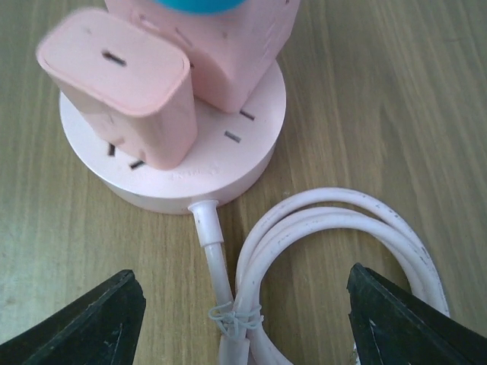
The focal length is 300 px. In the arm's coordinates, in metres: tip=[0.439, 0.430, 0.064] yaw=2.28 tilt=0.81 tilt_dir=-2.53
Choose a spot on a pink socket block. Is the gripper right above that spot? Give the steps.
Pink socket block: at (122, 75)
Going straight down, the gripper lands at: (240, 286)
Gap right in the image ≈ -0.038 m
Gap up in the image ≈ 0.057 m
Image right, in the arm's axes = (cos(yaw), sin(yaw)) = (cos(2.28), sin(2.28)) = (-0.651, 0.759)
Image up, in the arm's axes = (-sin(yaw), cos(yaw)) = (-0.759, -0.651)
Move = gap right × image right + gap up × image up = -0.038 × (-0.651, 0.759) + 0.057 × (-0.759, -0.651) = (-0.019, -0.066) m
Target = tip + move = (0.439, 0.430) + (-0.019, -0.066) = (0.420, 0.364) m
Length of the move = √((-0.019)² + (-0.066)²) = 0.069 m
Lined up (within 0.02 m)? 0.069 ≥ 0.02, so no
